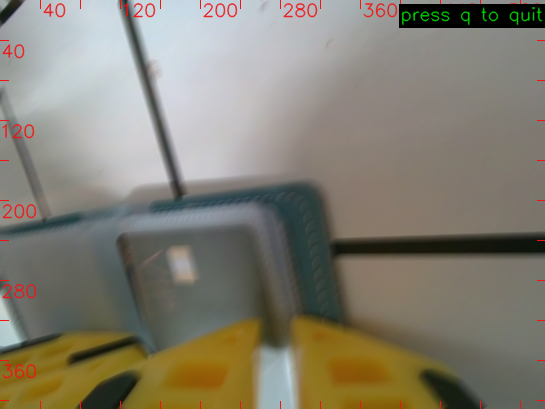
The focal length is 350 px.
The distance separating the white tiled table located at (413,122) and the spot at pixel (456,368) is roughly two inches.
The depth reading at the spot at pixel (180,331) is four inches.
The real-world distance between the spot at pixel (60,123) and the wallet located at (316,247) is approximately five inches.
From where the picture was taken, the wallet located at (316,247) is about three inches away.
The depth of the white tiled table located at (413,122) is three inches.
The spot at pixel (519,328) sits three inches from the camera.
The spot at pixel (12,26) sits five inches from the camera.
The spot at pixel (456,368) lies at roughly three inches from the camera.
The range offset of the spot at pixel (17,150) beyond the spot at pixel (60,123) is one inch.
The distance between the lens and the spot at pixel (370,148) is three inches.
